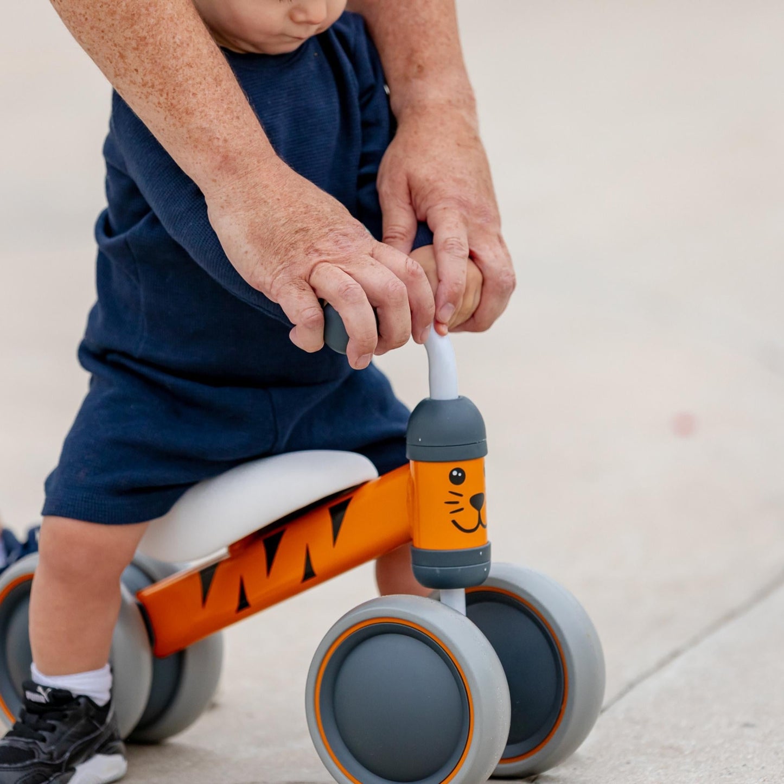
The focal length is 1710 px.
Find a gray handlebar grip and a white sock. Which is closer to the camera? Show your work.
Gray handlebar grip: at (338, 329), depth: about 107.8 cm
White sock: at (79, 683), depth: about 126.7 cm
Comparison: 107.8 < 126.7
Closer to the camera: gray handlebar grip
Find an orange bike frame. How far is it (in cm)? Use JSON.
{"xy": [316, 550], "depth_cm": 124.8}
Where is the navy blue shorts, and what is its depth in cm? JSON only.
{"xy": [203, 434], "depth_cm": 124.0}
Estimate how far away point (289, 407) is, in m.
1.268
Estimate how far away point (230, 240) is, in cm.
110.4
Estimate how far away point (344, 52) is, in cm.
127.5
